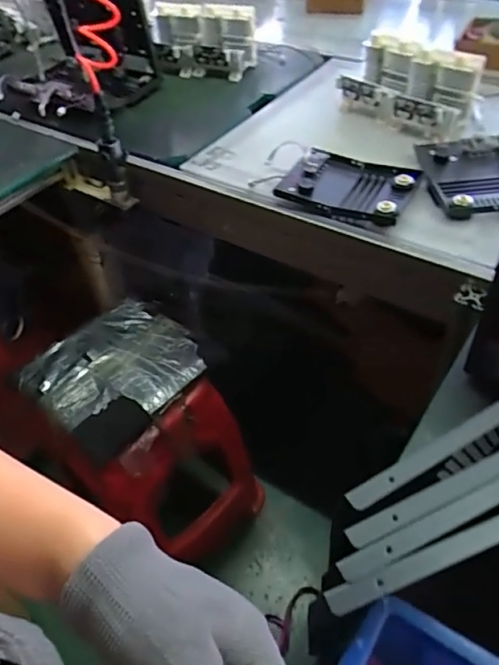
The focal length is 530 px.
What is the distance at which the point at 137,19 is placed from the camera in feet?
3.70

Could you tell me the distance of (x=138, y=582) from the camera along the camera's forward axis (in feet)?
0.79

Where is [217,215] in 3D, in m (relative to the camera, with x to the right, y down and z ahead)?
(-0.057, -0.210, 0.959)

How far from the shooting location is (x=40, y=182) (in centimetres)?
103.4

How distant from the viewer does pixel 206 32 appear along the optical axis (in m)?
1.23

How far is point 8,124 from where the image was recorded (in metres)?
1.17

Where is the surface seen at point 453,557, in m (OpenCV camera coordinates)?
(0.130, 0.143, 0.340)

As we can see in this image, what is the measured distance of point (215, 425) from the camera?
1.00 metres

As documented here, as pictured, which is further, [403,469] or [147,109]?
[147,109]

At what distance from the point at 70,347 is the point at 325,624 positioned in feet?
2.53

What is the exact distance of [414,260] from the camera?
79.0 cm

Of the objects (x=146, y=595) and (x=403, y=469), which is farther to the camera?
(x=403, y=469)

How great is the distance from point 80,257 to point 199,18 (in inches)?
24.57

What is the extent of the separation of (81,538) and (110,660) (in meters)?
0.05

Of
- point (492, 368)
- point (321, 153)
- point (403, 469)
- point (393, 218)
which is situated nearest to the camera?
point (403, 469)

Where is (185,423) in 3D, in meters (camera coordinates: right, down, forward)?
(-0.115, 0.164, 0.959)

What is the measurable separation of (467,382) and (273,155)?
0.54 meters

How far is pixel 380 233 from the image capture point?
0.82 metres

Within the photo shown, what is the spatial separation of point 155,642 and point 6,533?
0.319 ft

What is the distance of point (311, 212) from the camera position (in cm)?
86.3

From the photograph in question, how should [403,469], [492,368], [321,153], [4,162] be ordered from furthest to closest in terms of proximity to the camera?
[4,162] → [321,153] → [492,368] → [403,469]

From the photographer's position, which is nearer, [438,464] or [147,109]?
[438,464]

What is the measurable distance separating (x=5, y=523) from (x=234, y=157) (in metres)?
0.89
